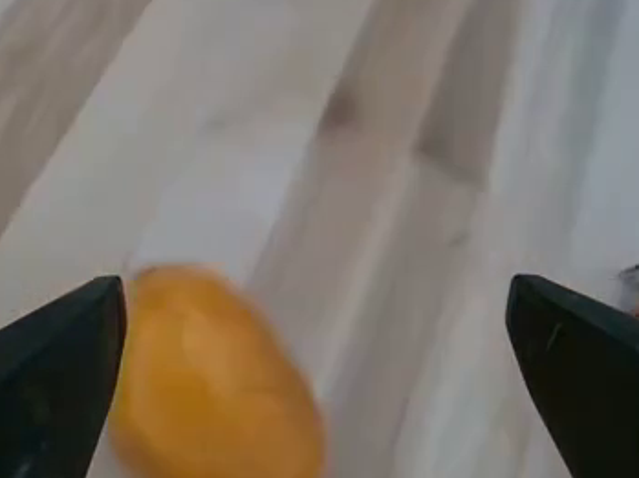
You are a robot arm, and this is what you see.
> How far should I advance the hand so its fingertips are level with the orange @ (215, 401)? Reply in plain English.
The fingertips would draw even with the orange @ (215, 401) after a forward move of 33 millimetres.
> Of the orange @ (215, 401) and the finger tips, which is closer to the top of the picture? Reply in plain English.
The finger tips are nearer the top of the picture than the orange @ (215, 401).
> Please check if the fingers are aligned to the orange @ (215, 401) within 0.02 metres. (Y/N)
N
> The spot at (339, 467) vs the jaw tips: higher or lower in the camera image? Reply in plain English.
In the camera image, the spot at (339, 467) appears lower than the jaw tips.
